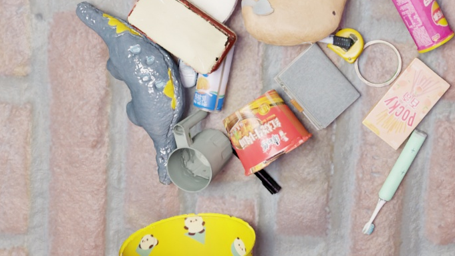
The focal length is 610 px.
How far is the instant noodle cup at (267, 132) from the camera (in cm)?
108.2
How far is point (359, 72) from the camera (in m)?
1.117
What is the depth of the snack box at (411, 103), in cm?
113.0
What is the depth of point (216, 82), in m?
1.071
